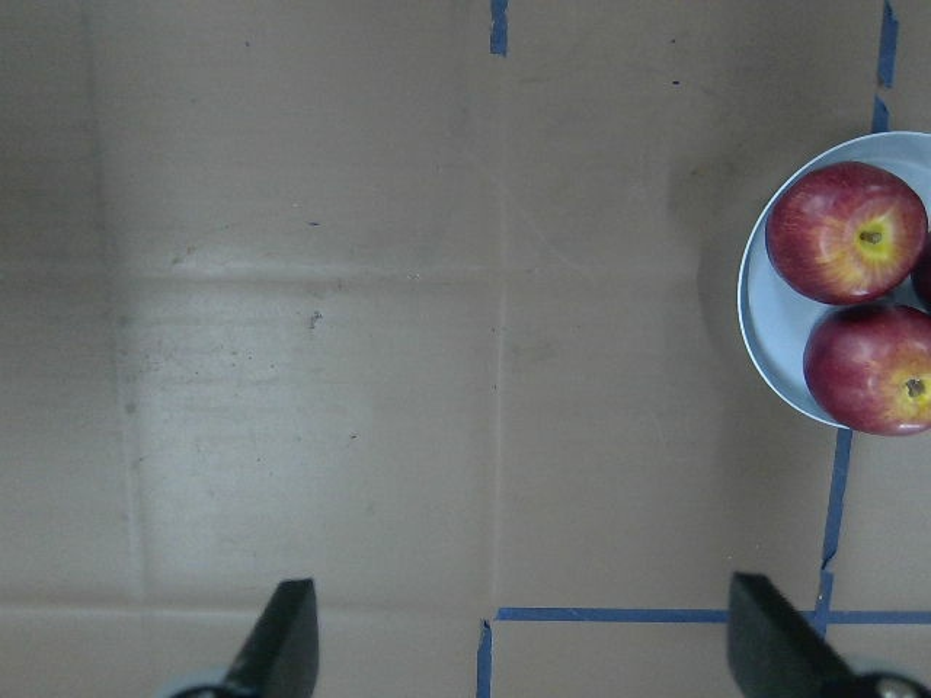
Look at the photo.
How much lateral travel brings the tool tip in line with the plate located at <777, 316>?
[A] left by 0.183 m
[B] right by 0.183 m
[B]
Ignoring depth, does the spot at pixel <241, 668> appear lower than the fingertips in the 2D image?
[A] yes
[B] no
[A]
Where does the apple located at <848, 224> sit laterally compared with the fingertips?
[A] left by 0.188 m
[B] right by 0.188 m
[B]
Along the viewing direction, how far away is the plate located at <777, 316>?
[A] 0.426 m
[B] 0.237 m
[A]
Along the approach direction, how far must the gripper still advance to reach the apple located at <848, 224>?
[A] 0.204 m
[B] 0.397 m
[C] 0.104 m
[A]
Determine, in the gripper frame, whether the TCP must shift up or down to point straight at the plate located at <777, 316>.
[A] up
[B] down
[A]
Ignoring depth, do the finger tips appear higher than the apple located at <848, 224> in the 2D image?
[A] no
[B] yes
[A]
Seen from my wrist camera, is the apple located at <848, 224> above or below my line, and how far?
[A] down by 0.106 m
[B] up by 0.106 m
[B]
